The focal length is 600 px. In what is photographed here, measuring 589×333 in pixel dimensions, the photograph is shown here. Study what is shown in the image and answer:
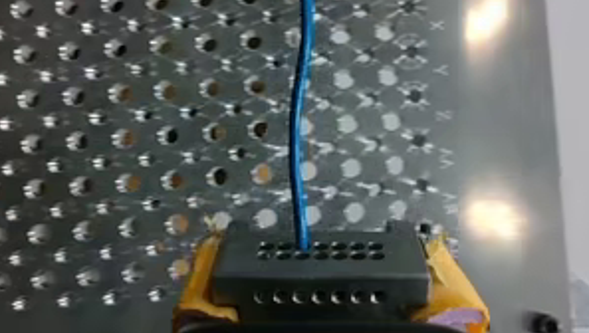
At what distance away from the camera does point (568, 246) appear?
26.2 centimetres

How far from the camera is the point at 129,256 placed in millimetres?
266

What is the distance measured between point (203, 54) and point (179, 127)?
3.4 cm

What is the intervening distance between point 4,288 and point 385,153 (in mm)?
179

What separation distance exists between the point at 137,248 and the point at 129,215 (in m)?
0.015

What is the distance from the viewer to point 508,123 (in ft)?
0.869

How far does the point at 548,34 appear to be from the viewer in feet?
0.873

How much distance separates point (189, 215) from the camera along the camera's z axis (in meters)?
0.266

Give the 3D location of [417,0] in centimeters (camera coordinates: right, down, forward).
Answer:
(5.5, -7.4, 26.7)

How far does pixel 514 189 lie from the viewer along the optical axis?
0.264 metres

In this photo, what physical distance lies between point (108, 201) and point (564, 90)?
212 mm

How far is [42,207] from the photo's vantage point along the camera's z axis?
0.268 meters

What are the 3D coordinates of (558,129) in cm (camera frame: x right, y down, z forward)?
(12.1, -1.7, 27.3)

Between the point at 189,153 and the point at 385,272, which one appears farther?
the point at 189,153

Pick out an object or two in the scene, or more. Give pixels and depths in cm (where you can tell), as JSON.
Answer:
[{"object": "blue cable", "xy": [298, 100]}, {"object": "black connector", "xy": [320, 272], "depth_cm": 11.1}]

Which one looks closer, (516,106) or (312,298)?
(312,298)

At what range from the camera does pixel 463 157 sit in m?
0.265
